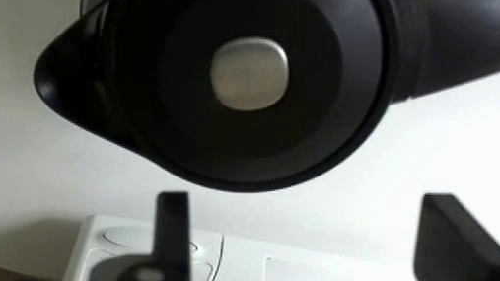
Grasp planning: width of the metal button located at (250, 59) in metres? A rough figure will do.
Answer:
0.03
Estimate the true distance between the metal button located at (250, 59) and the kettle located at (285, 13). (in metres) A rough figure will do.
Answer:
0.02
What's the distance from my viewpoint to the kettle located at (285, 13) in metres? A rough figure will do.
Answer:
0.24
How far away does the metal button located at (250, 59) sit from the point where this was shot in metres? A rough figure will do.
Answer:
0.25
